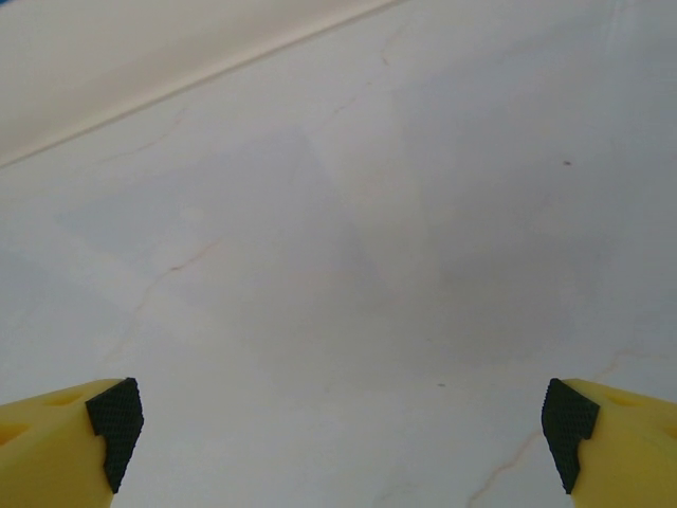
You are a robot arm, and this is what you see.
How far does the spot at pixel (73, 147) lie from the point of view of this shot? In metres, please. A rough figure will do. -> 0.47 m.
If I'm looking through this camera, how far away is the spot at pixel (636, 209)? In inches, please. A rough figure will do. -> 9 in.
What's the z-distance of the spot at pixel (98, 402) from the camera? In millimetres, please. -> 81 mm.
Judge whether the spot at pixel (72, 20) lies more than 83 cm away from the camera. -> Nope.
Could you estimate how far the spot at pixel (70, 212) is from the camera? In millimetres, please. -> 411 mm.
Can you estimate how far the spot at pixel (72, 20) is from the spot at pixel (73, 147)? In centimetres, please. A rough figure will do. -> 13 cm.
